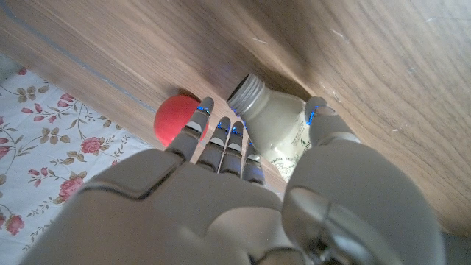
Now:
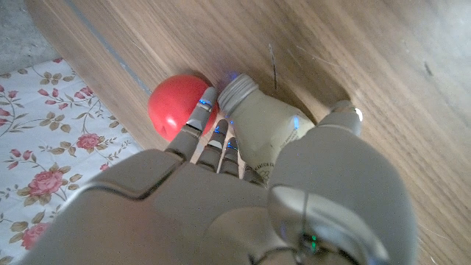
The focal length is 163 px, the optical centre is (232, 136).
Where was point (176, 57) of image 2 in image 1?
[157, 76]
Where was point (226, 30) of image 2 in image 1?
[197, 58]
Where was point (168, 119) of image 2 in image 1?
[170, 136]
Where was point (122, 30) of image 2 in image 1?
[97, 54]
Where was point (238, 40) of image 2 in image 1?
[209, 65]
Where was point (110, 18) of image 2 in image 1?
[79, 43]
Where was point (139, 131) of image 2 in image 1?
[137, 129]
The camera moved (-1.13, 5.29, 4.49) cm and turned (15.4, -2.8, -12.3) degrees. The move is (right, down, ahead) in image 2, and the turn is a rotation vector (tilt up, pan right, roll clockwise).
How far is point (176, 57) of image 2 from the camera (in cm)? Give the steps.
Match in image 1: (157, 76)
Lens distortion: small, but non-square pixels can throw off triangulation
Depth ≈ 19.0 cm
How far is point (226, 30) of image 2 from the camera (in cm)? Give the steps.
Match in image 1: (197, 58)
Lens distortion: small, but non-square pixels can throw off triangulation
Depth ≈ 14.3 cm
